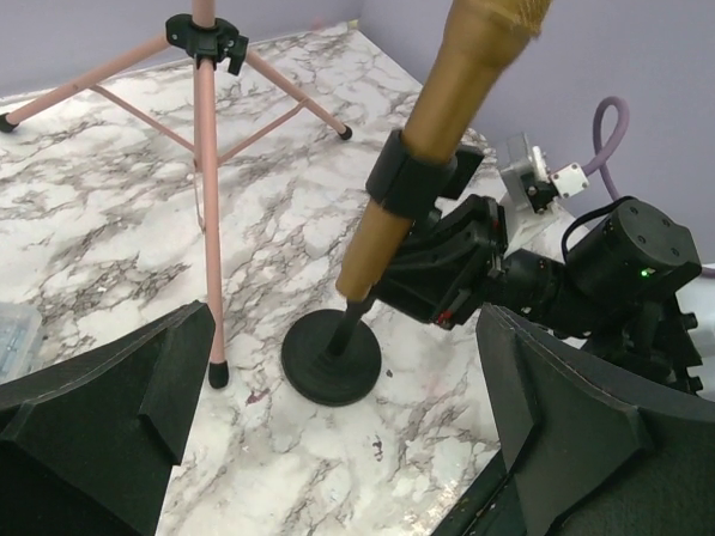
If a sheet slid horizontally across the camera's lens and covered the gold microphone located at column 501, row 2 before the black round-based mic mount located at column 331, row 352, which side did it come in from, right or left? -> right
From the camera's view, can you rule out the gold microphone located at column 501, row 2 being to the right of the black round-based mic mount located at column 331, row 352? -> no
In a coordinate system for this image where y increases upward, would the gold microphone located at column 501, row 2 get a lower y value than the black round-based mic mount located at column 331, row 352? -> no
